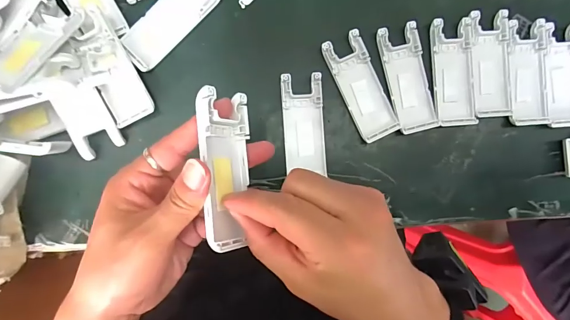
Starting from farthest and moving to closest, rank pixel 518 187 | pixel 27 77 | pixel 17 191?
pixel 518 187
pixel 17 191
pixel 27 77

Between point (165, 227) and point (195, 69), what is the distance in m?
0.185

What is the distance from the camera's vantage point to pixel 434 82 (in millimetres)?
354

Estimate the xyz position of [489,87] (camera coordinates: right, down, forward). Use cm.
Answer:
(20.9, -7.4, 36.1)

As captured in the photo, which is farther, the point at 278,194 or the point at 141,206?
the point at 141,206

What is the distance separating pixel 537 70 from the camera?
1.191 ft

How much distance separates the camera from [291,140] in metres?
0.342

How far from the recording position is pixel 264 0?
0.343 meters

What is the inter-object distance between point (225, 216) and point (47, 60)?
8.01 inches

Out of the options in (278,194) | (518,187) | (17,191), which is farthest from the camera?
(518,187)

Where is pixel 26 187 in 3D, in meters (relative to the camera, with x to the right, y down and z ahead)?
(-0.241, 0.025, 0.329)

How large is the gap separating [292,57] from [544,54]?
0.847ft

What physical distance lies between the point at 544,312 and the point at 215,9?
2.579 ft

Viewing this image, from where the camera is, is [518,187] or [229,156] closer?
[229,156]

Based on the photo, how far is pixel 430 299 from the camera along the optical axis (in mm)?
237

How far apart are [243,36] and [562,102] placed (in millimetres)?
332

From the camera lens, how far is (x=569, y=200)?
1.217 ft

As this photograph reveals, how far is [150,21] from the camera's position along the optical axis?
0.332 m

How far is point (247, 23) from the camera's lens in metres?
0.343

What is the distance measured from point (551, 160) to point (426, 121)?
5.70 inches

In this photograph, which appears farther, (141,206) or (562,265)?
(562,265)

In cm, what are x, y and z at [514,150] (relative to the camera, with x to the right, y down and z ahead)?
(23.6, -1.0, 36.4)

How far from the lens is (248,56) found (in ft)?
1.138
